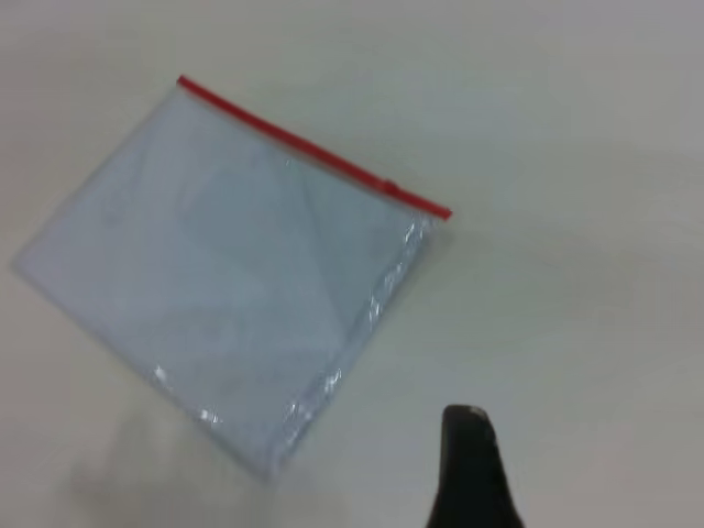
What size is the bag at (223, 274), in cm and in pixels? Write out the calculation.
Physical size ≈ 23.6 cm
Opposite edges: (140, 372), (328, 151)
Size in the image = sqrt((328 - 140)^2 + (372 - 151)^2) = 290 px
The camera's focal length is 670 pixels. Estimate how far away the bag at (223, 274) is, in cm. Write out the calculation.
Depth = focal length * physical size / size in the image = 670 * 23.6 / 290 = 54.5 cm
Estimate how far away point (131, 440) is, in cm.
50.6
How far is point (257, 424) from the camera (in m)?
0.488
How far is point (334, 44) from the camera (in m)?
0.629
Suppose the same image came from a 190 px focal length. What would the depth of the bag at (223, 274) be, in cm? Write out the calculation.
Depth = focal length * physical size / size in the image = 190 * 23.6 / 290 = 15.5 cm
